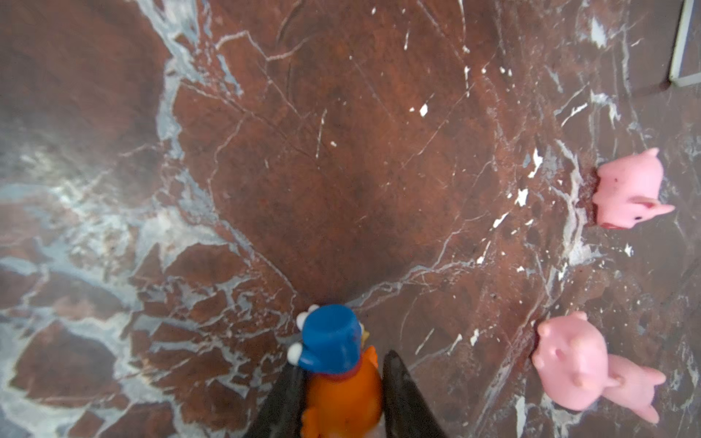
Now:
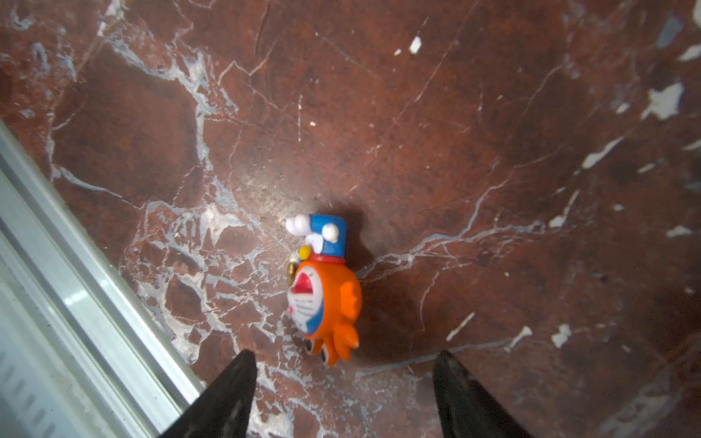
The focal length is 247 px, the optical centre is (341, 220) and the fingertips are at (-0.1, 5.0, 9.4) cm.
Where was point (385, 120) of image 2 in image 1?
[396, 162]
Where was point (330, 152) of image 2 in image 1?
[346, 177]
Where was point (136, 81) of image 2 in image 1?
out of view
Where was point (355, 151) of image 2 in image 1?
[369, 183]
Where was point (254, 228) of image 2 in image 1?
[240, 249]
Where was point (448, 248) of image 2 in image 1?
[424, 277]
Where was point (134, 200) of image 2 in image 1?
out of view
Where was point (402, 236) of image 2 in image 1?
[396, 266]
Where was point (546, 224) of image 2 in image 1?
[475, 261]
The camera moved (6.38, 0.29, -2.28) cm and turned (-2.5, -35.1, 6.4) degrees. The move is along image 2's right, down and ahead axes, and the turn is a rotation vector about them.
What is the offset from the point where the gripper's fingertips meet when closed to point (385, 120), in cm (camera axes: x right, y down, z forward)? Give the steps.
Same point in image 1: (396, 162)
Lens distortion: small
Corrected for the turn = (396, 162) rotated by (2.5, 35.1, -6.4) degrees = (601, 102)
Disparity in x = 601 - 385 = 216 px
Pixels from centre = 601 - 341 = 260 px
Depth = (focal length × move right - pixels from centre × move ahead) / disparity = (247 × 6.38 - 260 × (-2.28)) / 216 = (1575.86 - (-592.8)) / 216 = 2168.66 / 216 = 10.0 cm
Right of the camera ≈ 1.8 cm
Down from the camera ≈ -3.8 cm
Offset = (right, down, depth) - fingertips = (1.8, -3.8, 10.0) - (-0.1, 5.0, 9.4) = (1.9, -8.8, 0.6) cm
Between the fingers? no
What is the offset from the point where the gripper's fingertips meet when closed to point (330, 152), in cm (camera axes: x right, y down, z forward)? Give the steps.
Same point in image 1: (346, 177)
Lens distortion: small
Corrected for the turn = (346, 177) rotated by (2.5, 35.1, -6.4) degrees = (515, 144)
Disparity in x = 515 - 330 = 185 px
Pixels from centre = 515 - 341 = 174 px
Depth = (focal length × move right - pixels from centre × move ahead) / disparity = (247 × 6.38 - 174 × (-2.28)) / 185 = (1575.86 - (-396.72)) / 185 = 1972.58 / 185 = 10.7 cm
Right of the camera = (x - centre x) × depth / focal length = (330 - 341) × 10.7 / 247 = -0.5 cm
Down from the camera = (y - centre y) × depth / focal length = (152 - 220) × 10.7 / 247 = -2.9 cm
Offset = (right, down, depth) - fingertips = (-0.5, -2.9, 10.7) - (-0.1, 5.0, 9.4) = (-0.4, -7.9, 1.3) cm
Between the fingers? no
